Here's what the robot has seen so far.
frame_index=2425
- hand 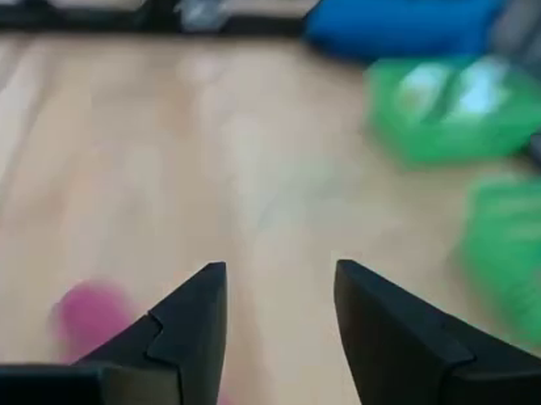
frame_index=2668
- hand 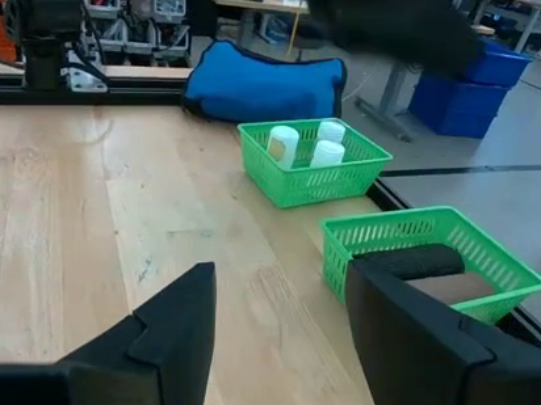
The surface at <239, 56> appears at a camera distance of 65.0 centimeters.
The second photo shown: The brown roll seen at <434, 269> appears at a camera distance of 38.3 centimeters.
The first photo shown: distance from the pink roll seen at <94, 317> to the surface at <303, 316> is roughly 13.4 centimeters
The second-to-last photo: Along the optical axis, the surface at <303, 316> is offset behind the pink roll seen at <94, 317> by 6.6 centimeters.
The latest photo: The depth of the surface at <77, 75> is 59.9 centimeters.
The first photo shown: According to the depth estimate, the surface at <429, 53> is 52.7 centimeters from the camera.
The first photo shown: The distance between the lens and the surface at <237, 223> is 34.0 centimeters.
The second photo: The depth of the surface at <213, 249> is 39.5 centimeters.
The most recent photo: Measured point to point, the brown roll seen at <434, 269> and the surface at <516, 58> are 308.8 centimeters apart.
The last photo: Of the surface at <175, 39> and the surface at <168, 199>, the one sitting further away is the surface at <175, 39>.
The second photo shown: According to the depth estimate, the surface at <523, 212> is 238.7 centimeters from the camera.
